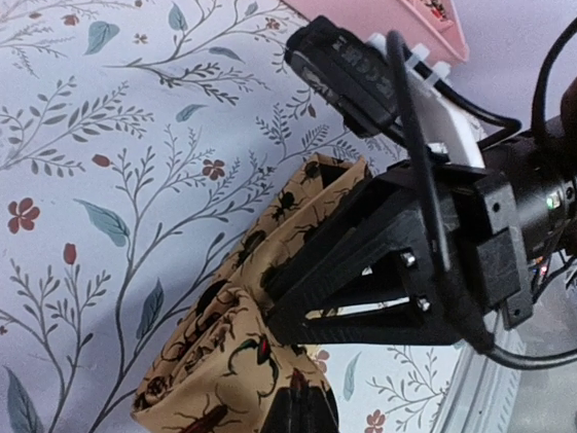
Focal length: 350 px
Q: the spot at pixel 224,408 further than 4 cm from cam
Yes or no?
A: Yes.
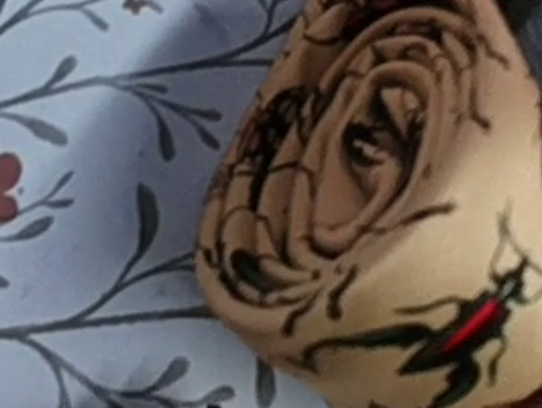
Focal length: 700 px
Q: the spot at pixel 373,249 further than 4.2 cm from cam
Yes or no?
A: Yes.
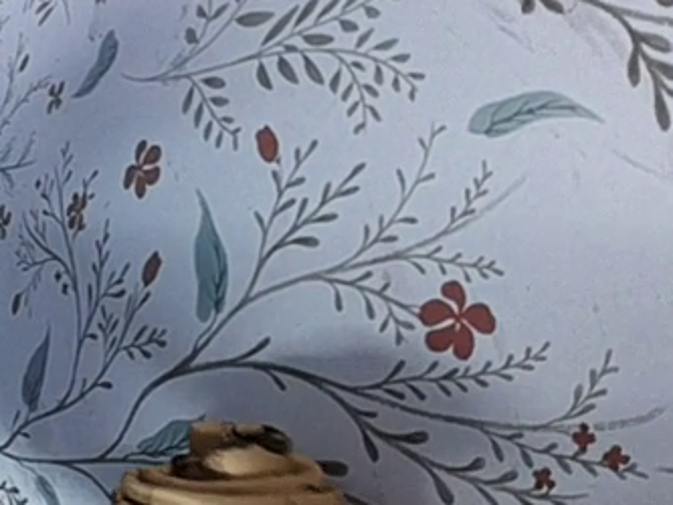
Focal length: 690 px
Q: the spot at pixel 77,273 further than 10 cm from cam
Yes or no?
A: Yes.
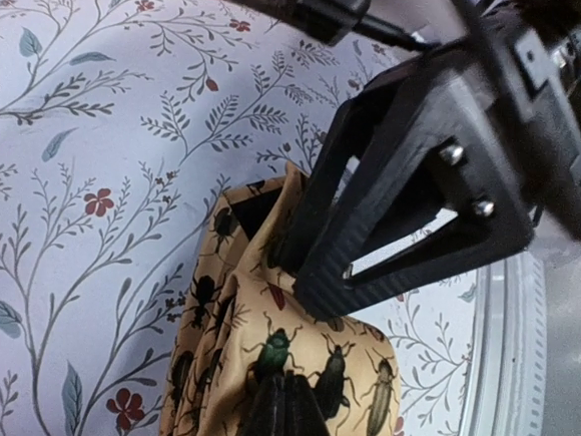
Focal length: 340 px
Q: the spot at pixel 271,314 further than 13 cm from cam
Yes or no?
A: No.
